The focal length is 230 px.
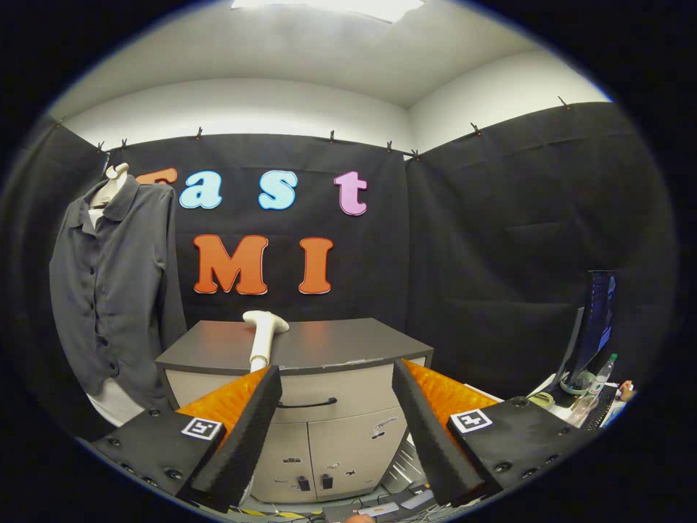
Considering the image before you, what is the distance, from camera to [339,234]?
1.278 m

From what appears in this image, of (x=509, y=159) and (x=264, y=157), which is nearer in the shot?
(x=509, y=159)

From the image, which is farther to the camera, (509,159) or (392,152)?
(392,152)

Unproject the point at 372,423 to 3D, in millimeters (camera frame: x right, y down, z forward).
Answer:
(63, 430, 415)

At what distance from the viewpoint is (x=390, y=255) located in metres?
1.353

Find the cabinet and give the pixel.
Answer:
[328,343]

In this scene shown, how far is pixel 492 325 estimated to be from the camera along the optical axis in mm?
863

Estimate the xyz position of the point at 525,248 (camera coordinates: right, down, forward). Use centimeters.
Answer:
(74.0, -6.7, 76.3)

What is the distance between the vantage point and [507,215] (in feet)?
2.764

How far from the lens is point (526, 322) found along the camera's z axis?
71.9 cm

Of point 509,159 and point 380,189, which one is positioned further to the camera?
point 380,189

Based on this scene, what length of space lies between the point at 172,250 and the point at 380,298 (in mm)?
1101

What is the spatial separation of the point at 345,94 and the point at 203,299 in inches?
79.60

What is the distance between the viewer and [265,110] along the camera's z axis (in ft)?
4.007

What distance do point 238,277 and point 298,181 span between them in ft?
2.250

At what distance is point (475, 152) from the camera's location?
0.957m

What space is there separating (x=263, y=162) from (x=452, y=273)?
1.246m

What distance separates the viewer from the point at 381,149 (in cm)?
141.5
